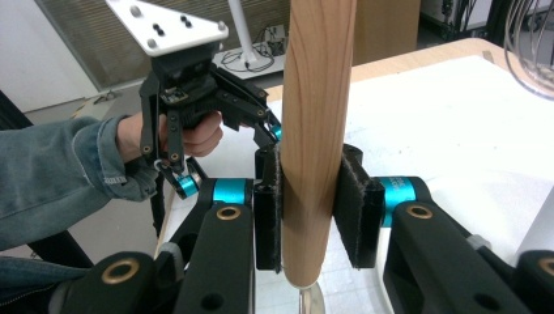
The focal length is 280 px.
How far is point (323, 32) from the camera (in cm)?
6.9
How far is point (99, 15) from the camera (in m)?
2.22
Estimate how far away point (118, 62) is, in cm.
244.9
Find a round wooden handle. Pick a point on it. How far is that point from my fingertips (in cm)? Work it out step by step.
Where the fingertips would meet: pixel (299, 177), depth ≈ 11.2 cm
Round wooden handle: pixel (316, 84), depth ≈ 7.4 cm
Forward = object depth − fingertip depth = 7.4 − 11.2 = -3.8 cm
Right of the fingertips ≈ 0.2 cm
Down from the fingertips ≈ -2.7 cm
Straight-line distance = √(forward² + right² + down²) = √((-3.8)² + 0.2² + (-2.7)²) = 4.7 cm
